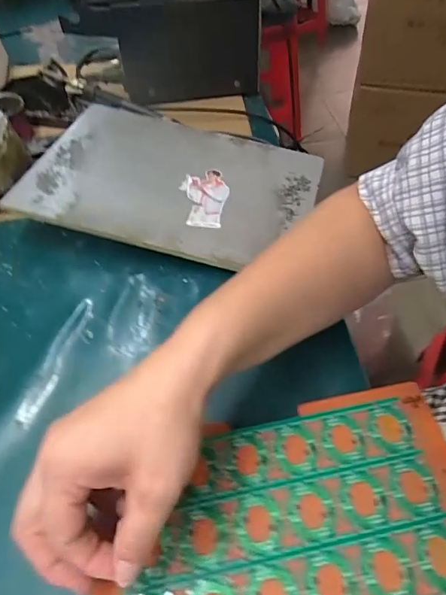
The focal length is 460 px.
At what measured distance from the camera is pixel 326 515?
303 millimetres

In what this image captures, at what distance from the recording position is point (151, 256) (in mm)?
461

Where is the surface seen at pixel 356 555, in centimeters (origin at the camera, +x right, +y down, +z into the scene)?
(8.0, 15.2, 28.8)

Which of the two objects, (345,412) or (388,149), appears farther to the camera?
(388,149)

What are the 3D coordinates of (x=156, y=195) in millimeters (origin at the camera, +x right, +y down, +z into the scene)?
(-69, -109, 486)

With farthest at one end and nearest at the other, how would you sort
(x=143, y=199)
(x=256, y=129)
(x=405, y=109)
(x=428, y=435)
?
1. (x=405, y=109)
2. (x=256, y=129)
3. (x=143, y=199)
4. (x=428, y=435)

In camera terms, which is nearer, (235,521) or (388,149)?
(235,521)

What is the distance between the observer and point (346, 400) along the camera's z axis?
0.347m

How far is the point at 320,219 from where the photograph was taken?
1.185ft

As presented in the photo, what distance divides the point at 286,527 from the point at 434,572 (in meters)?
0.088

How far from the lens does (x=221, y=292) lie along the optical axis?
300mm

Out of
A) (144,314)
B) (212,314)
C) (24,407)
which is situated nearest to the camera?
(212,314)

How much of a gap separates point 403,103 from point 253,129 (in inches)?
44.90

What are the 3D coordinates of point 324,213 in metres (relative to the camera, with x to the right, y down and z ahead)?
(0.083, -0.069, 0.367)

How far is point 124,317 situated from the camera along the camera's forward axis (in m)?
0.430

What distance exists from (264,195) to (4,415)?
31.4 cm

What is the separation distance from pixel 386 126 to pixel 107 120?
125.4cm

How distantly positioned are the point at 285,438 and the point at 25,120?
0.526 m

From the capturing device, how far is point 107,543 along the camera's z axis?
0.883 ft

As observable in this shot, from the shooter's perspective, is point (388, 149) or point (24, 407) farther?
point (388, 149)

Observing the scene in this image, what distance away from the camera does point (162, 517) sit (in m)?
0.247

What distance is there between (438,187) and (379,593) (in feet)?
0.791

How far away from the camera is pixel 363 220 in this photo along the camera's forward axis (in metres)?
0.355
